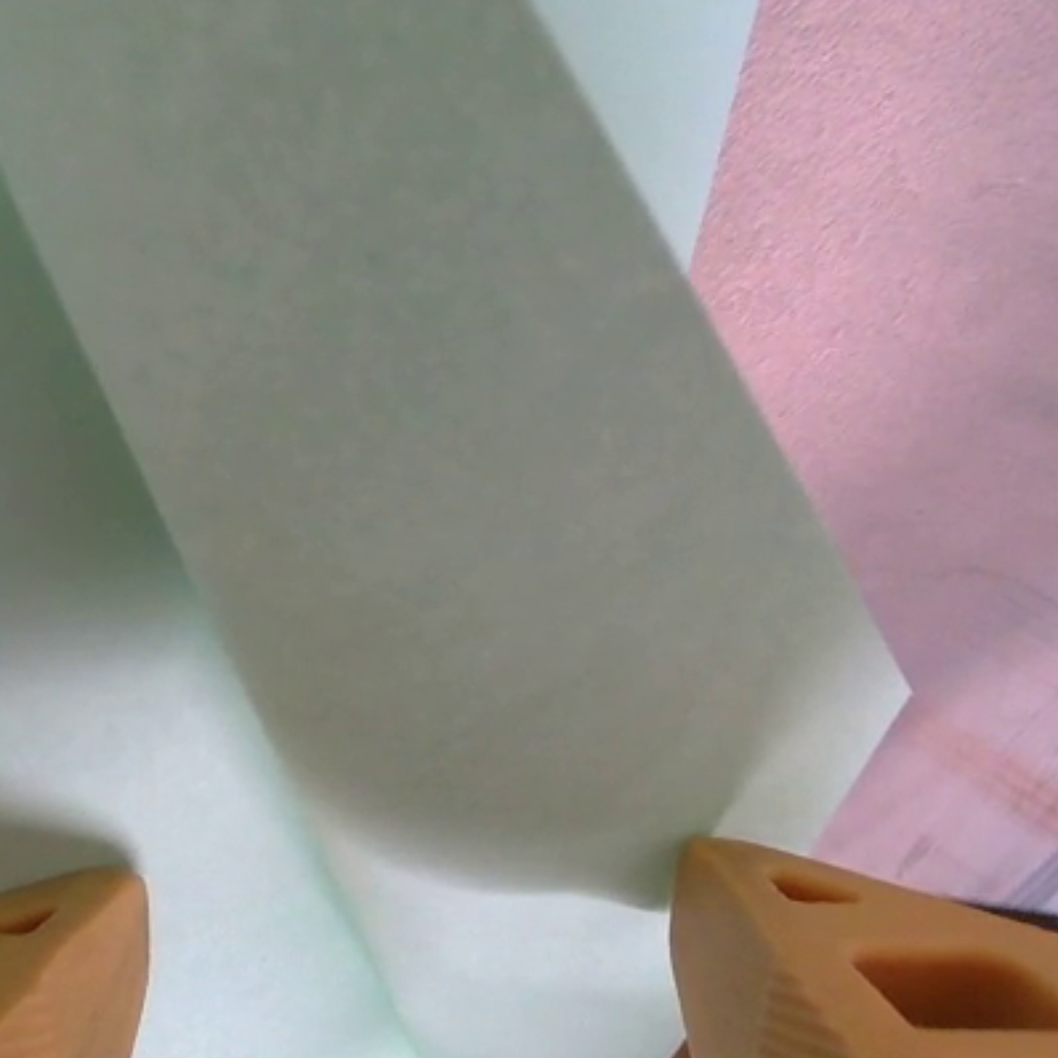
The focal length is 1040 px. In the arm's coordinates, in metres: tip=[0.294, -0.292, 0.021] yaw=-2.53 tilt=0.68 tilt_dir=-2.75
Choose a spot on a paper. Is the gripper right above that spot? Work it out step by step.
Paper: at (75, 413)
Where the gripper would land: (376, 873)
Offset right in the picture ≈ -0.016 m
Offset up in the picture ≈ 0.048 m
Picture right, in the arm's axes = (cos(yaw), sin(yaw)) = (cos(-2.53), sin(-2.53)) = (-0.819, -0.574)
Picture up, in the arm's axes = (-sin(yaw), cos(yaw)) = (0.574, -0.819)
Move = offset right × picture right + offset up × picture up = -0.016 × (-0.819, -0.574) + 0.048 × (0.574, -0.819) = (0.041, -0.030) m
New position = tip + move = (0.294, -0.292) + (0.041, -0.030) = (0.335, -0.322) m
Length of the move = √(0.041² + (-0.030)²) = 0.051 m
Lined up (within 0.02 m)? 0.051 ≥ 0.02, so no
